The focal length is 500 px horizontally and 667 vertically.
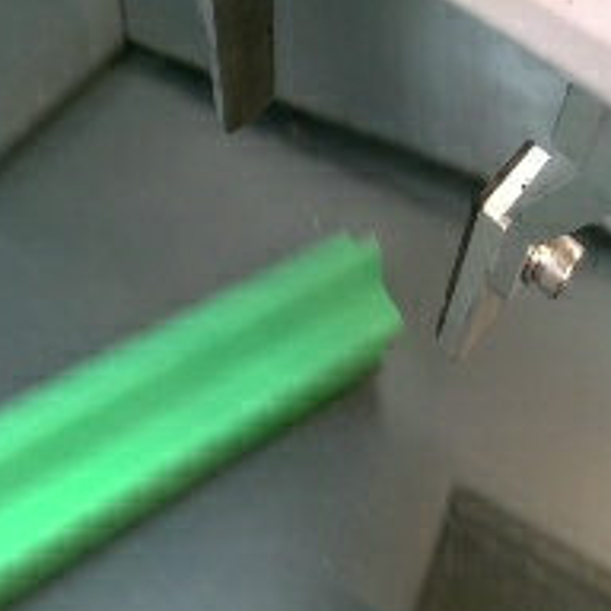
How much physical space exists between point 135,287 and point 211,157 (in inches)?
2.49

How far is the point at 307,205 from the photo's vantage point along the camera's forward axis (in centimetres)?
21.1

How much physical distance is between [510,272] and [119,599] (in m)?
0.12

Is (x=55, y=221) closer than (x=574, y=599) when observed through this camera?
No

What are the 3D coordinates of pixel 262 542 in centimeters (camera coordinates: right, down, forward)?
(-1.2, 5.1, 14.2)

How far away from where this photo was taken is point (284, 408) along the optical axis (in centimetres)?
14.5

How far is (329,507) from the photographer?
147 mm

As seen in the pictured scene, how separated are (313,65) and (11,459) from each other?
17.1cm

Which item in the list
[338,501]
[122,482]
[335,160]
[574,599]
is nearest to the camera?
[574,599]

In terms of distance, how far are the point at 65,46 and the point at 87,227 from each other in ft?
0.27

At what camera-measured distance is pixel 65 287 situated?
7.36 inches

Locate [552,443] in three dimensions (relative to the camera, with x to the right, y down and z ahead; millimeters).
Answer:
(79, 33, 158)

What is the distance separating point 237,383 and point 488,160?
129 mm

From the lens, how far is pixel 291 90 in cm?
23.1

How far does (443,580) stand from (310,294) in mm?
71

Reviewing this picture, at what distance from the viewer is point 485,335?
7.04 inches

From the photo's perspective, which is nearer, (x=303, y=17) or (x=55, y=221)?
(x=55, y=221)

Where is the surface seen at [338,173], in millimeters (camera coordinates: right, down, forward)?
(15, -44, 222)

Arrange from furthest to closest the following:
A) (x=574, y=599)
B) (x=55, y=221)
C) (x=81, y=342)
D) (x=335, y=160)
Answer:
(x=335, y=160), (x=55, y=221), (x=81, y=342), (x=574, y=599)

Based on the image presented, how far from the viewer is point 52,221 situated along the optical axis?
8.05 inches

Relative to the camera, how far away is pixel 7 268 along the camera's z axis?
191 millimetres

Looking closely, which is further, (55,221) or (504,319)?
(55,221)

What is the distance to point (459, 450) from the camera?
0.514 feet
